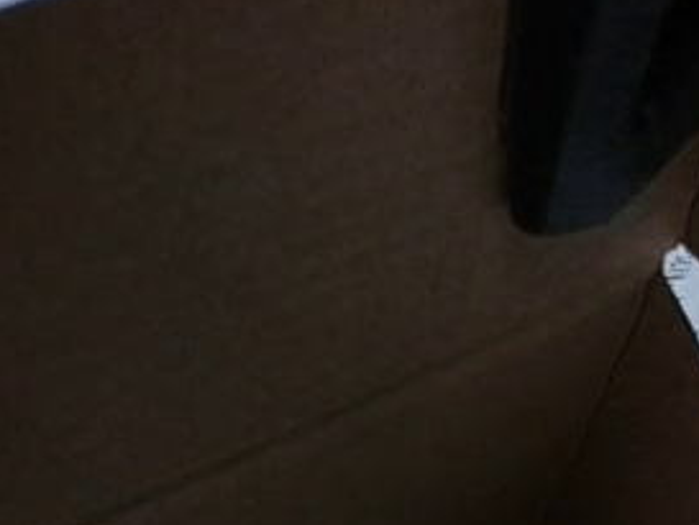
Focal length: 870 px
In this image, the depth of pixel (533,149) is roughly 8 cm.
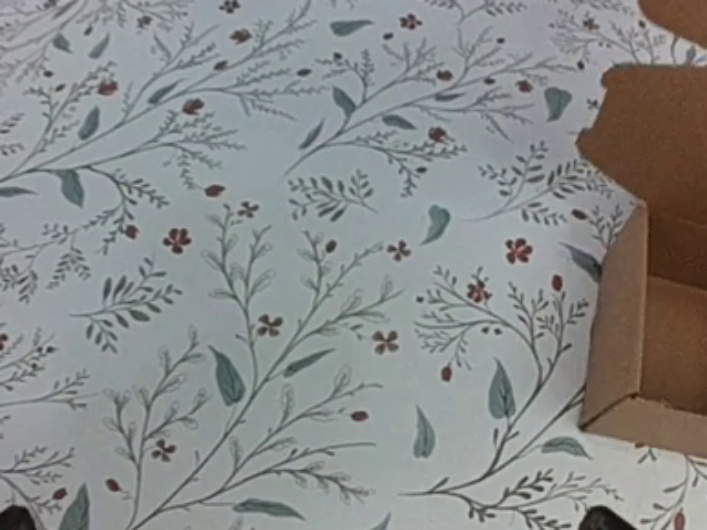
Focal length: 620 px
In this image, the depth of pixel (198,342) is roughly 33 cm.
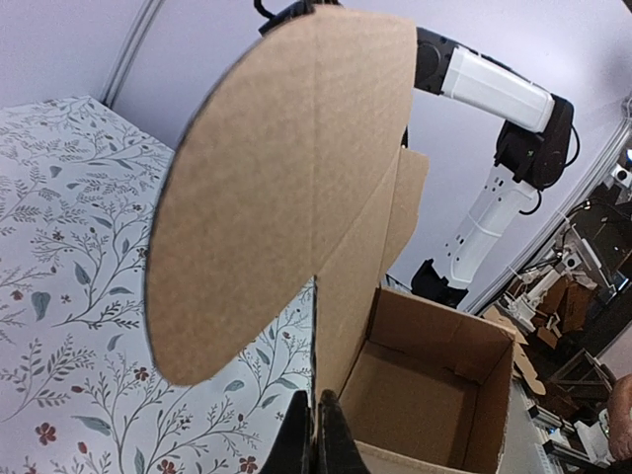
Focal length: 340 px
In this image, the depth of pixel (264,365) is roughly 35 cm.
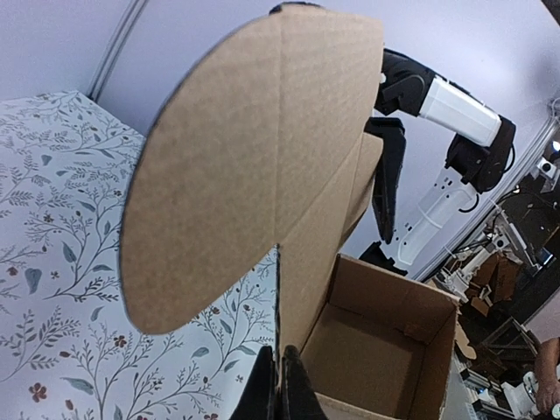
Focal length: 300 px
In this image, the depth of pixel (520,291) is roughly 341 cm.
